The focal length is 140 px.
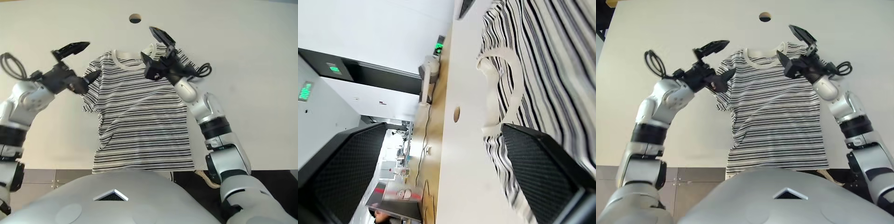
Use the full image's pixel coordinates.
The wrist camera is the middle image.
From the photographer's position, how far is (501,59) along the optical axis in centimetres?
22.8

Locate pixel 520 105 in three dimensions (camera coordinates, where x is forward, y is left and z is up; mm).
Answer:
(179, -92, 17)

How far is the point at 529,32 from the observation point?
0.605ft

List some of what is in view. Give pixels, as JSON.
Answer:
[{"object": "dark wall band", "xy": [382, 77]}]

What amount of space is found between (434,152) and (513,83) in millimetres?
469

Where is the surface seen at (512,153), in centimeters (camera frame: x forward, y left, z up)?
(8.7, -4.0, -2.1)

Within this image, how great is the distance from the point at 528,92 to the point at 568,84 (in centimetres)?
4.0

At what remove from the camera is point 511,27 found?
8.60 inches

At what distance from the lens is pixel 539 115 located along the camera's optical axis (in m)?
0.156

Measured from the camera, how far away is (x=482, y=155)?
0.256m

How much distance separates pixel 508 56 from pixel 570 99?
11.5 centimetres

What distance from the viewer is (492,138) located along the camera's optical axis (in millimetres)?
214

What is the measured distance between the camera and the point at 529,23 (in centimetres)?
18.6

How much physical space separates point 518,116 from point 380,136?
16.0 cm

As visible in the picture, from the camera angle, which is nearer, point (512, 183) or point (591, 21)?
point (591, 21)

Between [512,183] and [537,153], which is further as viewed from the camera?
[512,183]

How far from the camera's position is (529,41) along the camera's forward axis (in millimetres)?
183

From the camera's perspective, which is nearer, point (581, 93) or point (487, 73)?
point (581, 93)
